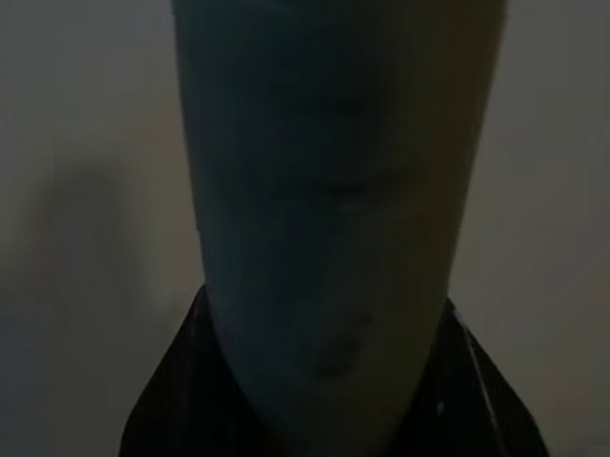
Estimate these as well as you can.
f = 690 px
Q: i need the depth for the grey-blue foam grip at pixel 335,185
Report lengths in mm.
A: 54 mm.
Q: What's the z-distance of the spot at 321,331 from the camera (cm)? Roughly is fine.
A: 6 cm.
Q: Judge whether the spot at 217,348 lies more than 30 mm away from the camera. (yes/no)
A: Yes.
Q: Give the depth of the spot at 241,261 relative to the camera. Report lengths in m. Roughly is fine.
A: 0.06 m.
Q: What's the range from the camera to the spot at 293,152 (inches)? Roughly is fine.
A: 2 in.
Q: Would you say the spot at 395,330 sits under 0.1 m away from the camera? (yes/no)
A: Yes.
